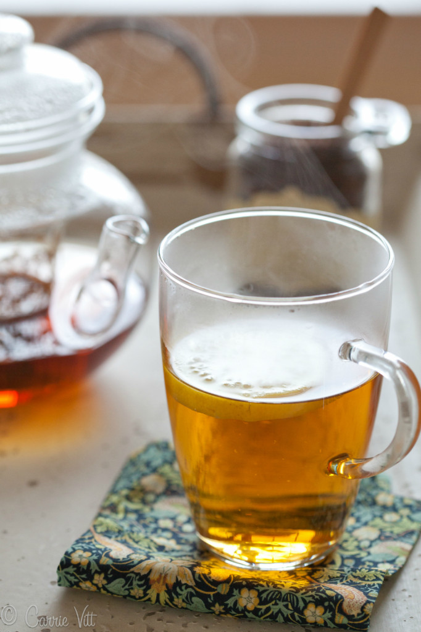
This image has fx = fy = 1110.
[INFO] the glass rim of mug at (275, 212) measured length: 8.6 centimetres
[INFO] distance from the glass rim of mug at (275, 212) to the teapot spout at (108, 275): 9.4 centimetres
